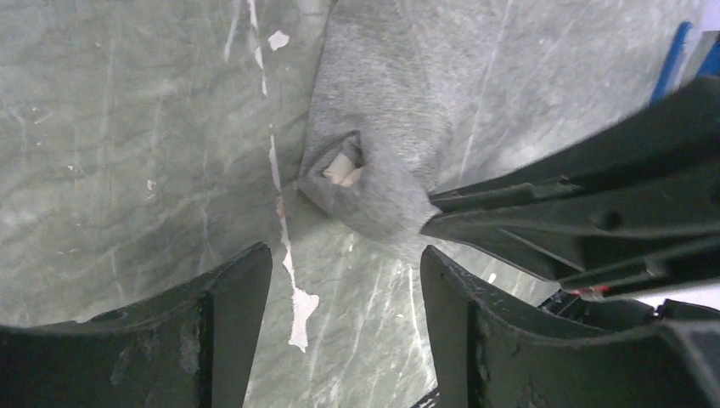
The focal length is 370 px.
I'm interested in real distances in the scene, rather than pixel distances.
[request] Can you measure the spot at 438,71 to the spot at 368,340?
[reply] I'd say 16.3 cm.
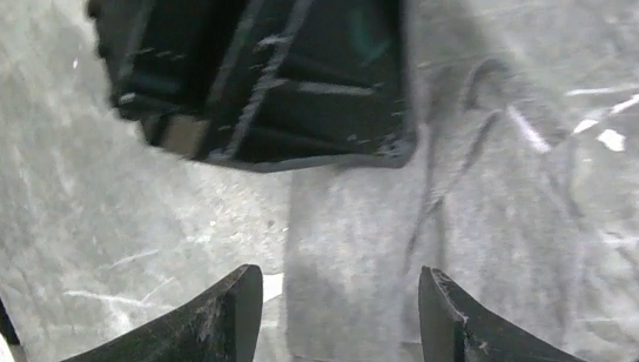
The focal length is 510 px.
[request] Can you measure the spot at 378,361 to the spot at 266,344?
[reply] I'd say 4.6 cm.
